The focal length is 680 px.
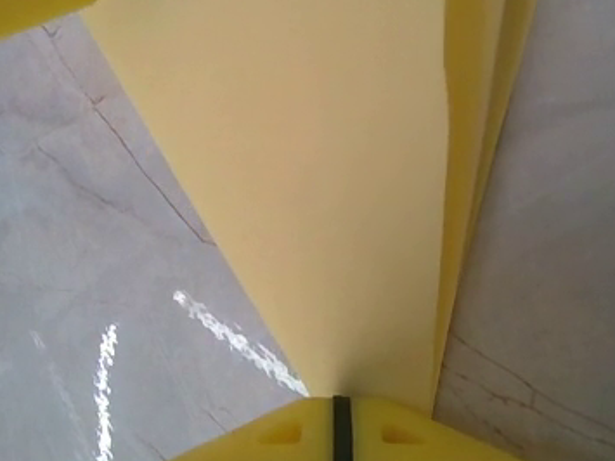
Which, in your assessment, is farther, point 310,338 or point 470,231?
point 310,338

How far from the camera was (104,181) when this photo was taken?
118 mm

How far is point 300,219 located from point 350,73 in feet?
0.07

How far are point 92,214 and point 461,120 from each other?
2.94 inches

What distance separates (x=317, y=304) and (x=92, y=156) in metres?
0.05

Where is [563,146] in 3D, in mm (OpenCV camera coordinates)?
(26, -8, 67)

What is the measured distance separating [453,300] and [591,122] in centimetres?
2.7

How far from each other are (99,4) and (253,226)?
0.04 meters

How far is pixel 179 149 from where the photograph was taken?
0.337ft

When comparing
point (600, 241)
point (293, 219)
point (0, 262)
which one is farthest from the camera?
point (0, 262)

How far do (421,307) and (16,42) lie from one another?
3.49 inches

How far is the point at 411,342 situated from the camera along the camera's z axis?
0.09 m

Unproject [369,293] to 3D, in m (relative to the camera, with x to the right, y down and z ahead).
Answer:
(0.008, 0.008, 0.088)

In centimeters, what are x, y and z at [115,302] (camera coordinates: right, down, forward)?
(-3.5, 1.3, 12.6)

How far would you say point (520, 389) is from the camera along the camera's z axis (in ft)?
0.26

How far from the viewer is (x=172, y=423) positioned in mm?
126

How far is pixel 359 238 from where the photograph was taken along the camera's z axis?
3.39 inches

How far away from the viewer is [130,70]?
10.4 centimetres

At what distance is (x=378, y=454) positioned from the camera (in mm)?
75

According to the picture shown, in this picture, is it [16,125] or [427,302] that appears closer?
[427,302]

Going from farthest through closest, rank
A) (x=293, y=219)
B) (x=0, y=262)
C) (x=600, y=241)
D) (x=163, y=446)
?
1. (x=0, y=262)
2. (x=163, y=446)
3. (x=293, y=219)
4. (x=600, y=241)

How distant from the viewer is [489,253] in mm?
76

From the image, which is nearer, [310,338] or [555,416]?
[555,416]
